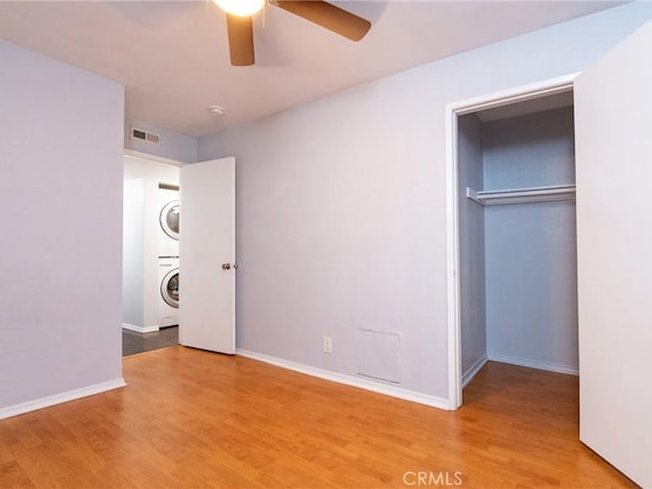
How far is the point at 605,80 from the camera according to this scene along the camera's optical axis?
5.71 feet

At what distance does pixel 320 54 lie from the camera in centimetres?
240

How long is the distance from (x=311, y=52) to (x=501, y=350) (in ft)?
10.4

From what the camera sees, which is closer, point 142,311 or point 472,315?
point 472,315

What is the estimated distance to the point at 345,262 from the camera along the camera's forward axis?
2.92 metres

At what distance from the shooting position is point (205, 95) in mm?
3007

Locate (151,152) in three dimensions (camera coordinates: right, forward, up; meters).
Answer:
(-1.83, 3.70, 0.96)

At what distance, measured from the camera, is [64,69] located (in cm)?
251

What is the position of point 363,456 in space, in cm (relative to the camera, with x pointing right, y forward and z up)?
(19, 182, -108)

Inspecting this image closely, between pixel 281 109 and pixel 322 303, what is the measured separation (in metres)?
1.84

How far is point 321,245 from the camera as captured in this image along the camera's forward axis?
10.1 ft

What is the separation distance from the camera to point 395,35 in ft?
7.23

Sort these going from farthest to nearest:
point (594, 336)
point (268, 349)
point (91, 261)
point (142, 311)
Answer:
1. point (142, 311)
2. point (268, 349)
3. point (91, 261)
4. point (594, 336)

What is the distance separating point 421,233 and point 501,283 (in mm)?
1517

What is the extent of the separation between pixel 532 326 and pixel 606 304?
1.77m

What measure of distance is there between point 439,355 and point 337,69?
2.16 meters

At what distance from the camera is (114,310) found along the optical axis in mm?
2764

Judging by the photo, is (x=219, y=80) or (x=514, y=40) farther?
(x=219, y=80)

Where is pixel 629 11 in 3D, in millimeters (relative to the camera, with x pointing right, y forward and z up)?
(1634, 1942, 1259)

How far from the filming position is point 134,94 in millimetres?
2971

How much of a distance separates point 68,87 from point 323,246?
2224mm

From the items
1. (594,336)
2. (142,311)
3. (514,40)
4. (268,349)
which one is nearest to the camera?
(594,336)
